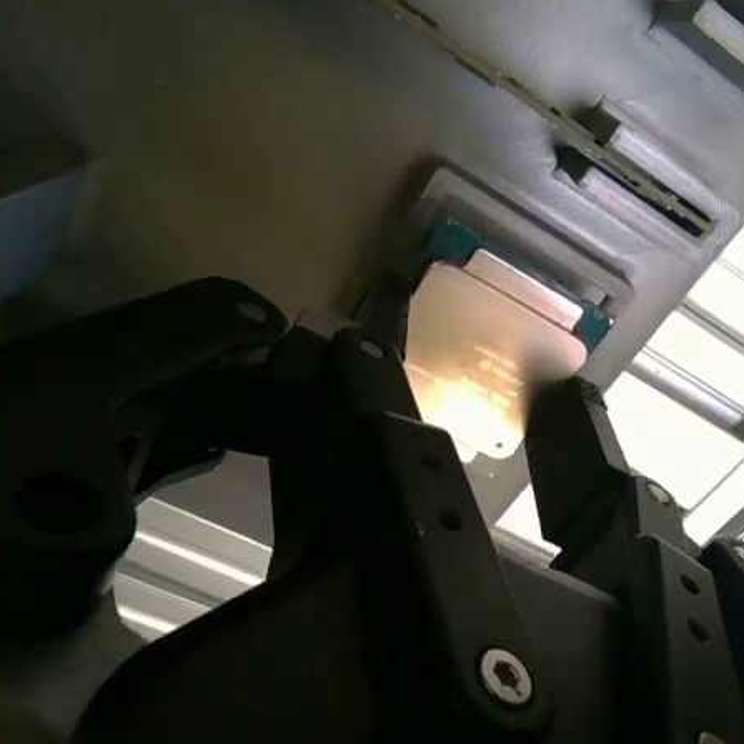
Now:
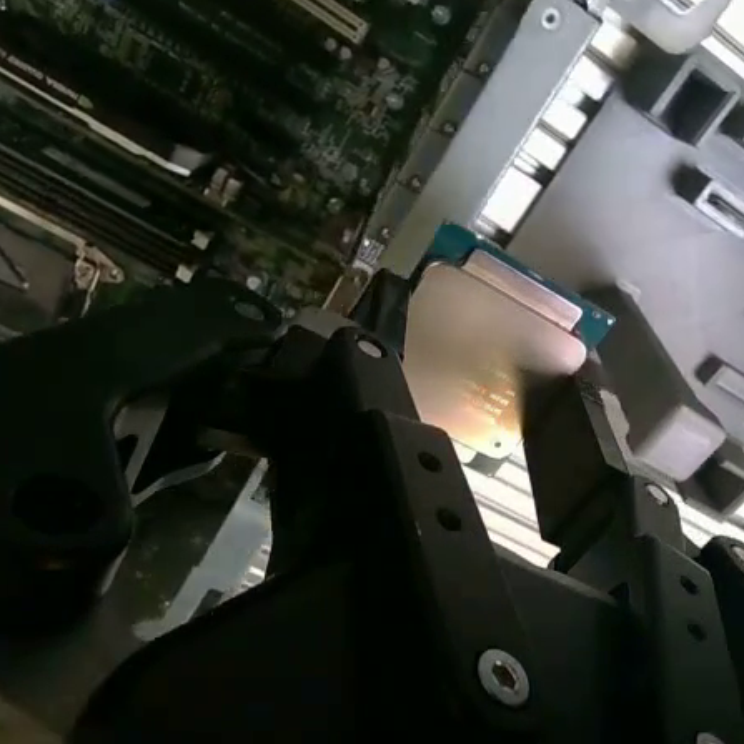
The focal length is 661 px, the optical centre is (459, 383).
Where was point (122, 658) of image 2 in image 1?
on the gripper
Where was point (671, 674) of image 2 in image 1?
on the gripper
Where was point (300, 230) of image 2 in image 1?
out of view
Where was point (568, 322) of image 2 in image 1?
moved
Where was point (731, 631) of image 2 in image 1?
on the gripper
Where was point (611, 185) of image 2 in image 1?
out of view
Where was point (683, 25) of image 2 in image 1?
out of view
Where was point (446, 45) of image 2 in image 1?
out of view
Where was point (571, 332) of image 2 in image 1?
moved
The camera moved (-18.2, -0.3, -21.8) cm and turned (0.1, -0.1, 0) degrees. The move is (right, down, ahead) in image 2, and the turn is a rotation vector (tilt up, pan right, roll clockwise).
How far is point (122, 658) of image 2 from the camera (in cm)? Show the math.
In image 1: it moves with the camera, so can't triangulate
Depth ~ 6.2 cm
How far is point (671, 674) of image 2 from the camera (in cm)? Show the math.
In image 1: it moves with the camera, so can't triangulate
Depth ~ 7.3 cm
